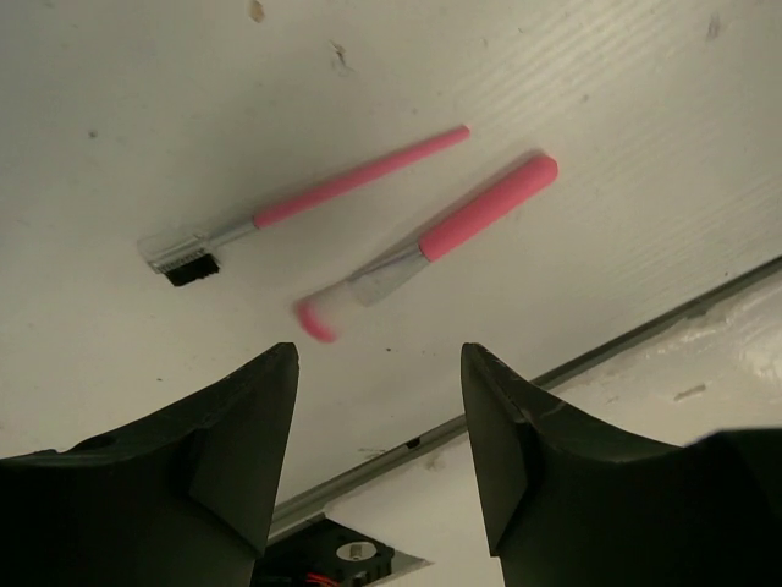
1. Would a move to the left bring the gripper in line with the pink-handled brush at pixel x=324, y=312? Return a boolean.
true
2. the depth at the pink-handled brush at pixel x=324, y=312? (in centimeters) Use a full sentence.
The distance from the camera to the pink-handled brush at pixel x=324, y=312 comes out to 21.6 centimetres.
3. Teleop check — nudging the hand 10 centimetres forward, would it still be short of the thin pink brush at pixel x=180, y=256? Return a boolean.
false
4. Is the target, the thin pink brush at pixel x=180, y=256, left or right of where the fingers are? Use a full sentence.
Measured against the claw, the thin pink brush at pixel x=180, y=256 lies left.
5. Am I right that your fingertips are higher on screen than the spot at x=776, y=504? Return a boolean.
True.
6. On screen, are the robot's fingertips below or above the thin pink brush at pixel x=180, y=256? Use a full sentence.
In the frame, the robot's fingertips are below the thin pink brush at pixel x=180, y=256.
